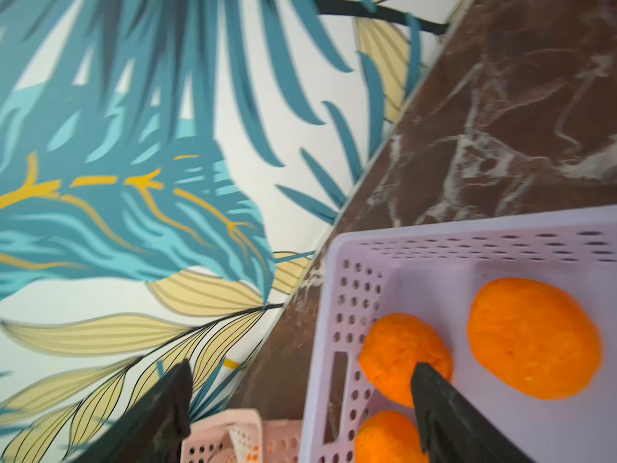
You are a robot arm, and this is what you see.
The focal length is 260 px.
Figure out the three-component gripper-frame offset to the pink basket at (602, 253). Right 0.158 m, then up 0.016 m, then forward 0.055 m.
how far ahead of the gripper tips is the orange at (533, 335) along its axis 0.042 m.
Where does the orange at (533, 335) sit, left or right, with respect to the gripper? Right.
